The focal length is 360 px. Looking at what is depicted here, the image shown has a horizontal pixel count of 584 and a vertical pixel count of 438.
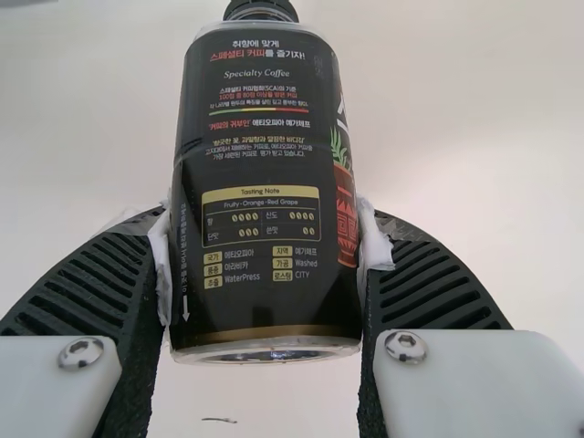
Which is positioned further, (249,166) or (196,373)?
(196,373)

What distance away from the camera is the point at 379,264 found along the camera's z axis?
0.294ft

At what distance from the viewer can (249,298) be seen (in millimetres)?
88

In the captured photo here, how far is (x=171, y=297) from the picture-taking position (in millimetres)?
96

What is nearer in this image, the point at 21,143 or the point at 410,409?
the point at 410,409

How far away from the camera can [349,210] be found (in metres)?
0.103

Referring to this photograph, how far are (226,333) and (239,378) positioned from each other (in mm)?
163

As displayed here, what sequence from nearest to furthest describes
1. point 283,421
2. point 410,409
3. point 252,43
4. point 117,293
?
point 410,409, point 117,293, point 252,43, point 283,421

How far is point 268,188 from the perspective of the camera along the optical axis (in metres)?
0.095

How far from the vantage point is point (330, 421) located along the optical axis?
0.224 meters

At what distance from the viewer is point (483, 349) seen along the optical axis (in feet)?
0.204

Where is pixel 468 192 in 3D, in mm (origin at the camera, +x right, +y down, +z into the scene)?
(115, -17, 234)

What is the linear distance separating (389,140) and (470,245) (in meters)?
0.087

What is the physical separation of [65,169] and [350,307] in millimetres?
246

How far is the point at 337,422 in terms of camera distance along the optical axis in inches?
8.80

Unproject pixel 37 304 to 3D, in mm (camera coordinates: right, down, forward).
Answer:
(-55, 19, 77)

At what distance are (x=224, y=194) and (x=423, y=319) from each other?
0.187 feet

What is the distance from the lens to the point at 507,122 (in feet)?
0.781

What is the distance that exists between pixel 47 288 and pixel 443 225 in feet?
0.712

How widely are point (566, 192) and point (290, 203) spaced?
0.224 meters

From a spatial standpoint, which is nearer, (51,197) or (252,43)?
(252,43)

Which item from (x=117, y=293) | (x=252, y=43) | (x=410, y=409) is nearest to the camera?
(x=410, y=409)

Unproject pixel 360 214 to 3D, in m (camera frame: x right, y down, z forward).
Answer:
(0.021, -0.001, 0.109)
